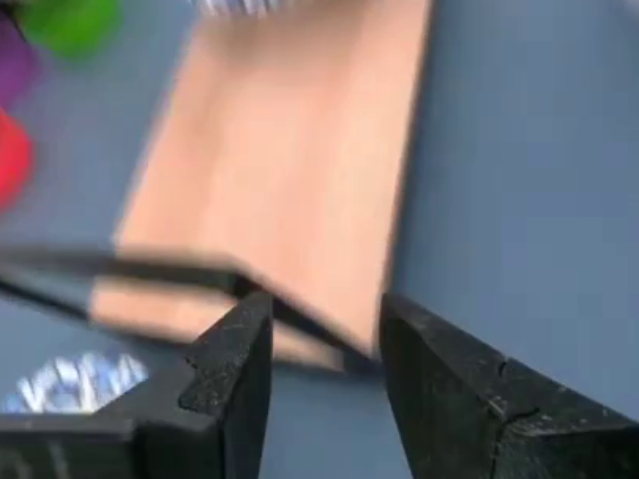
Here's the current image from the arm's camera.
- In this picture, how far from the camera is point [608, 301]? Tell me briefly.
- I'd estimate 27.8 cm.
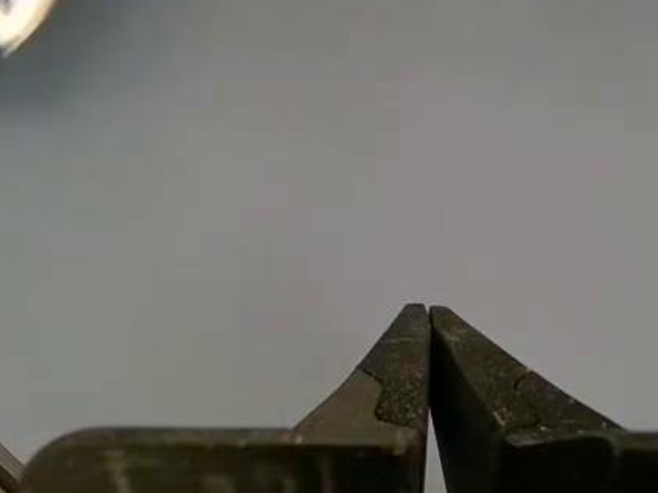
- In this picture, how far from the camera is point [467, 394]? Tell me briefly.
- I'd estimate 6.8 cm.
